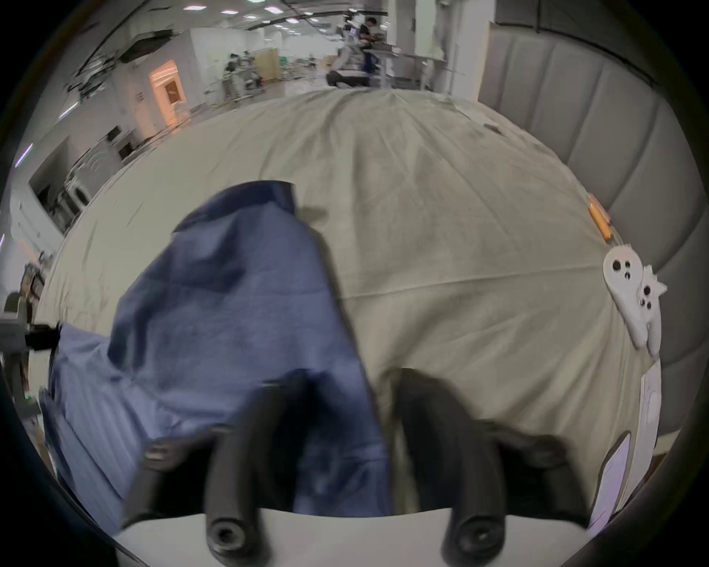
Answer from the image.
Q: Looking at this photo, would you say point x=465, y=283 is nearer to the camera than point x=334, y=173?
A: Yes.
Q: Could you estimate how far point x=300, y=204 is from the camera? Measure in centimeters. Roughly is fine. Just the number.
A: 17
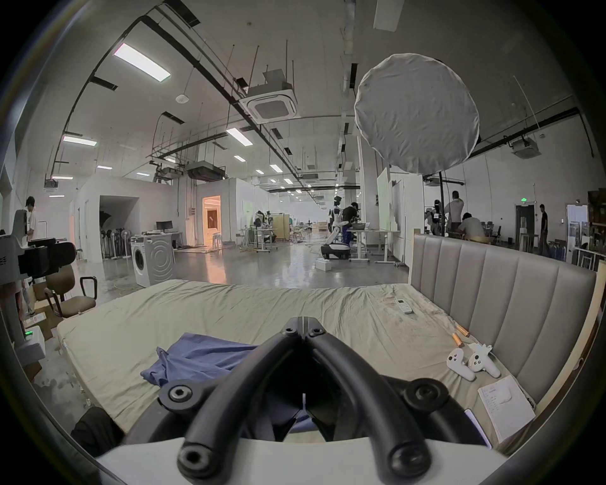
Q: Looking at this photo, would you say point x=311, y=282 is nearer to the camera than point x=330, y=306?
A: No.
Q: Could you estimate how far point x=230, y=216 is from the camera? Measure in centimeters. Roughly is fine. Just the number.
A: 710
